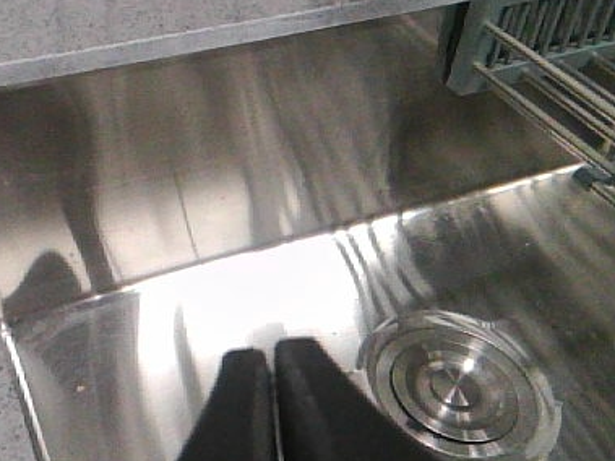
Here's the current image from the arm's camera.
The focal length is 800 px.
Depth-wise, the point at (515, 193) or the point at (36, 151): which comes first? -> the point at (36, 151)
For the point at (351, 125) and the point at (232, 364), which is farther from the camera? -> the point at (351, 125)
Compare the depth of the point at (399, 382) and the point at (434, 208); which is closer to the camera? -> the point at (399, 382)
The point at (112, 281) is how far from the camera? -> 60.3 centimetres
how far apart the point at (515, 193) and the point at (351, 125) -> 17.6 centimetres
